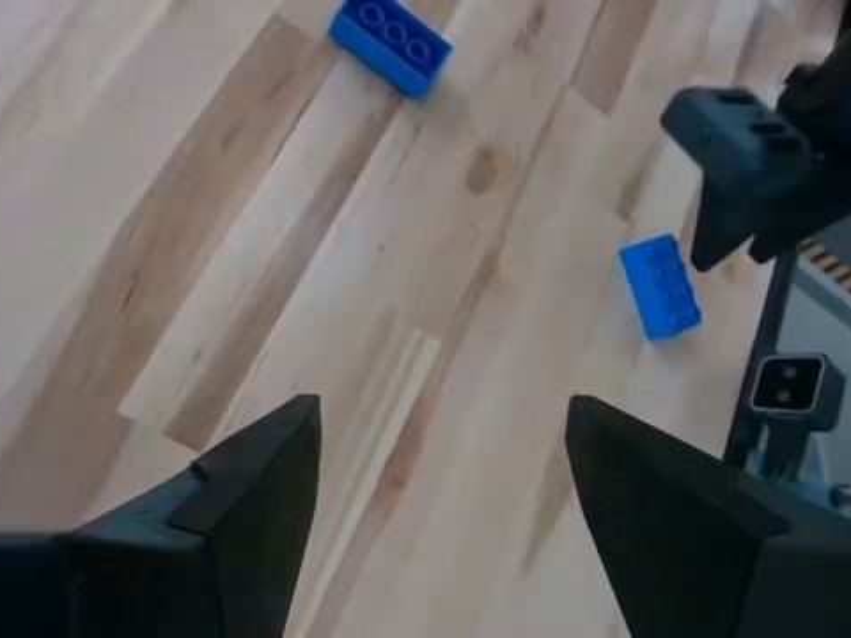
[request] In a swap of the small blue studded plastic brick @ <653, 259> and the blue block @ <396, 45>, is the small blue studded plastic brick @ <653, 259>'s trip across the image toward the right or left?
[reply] left
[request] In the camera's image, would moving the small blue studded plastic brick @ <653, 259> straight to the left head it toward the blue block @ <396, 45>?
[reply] yes
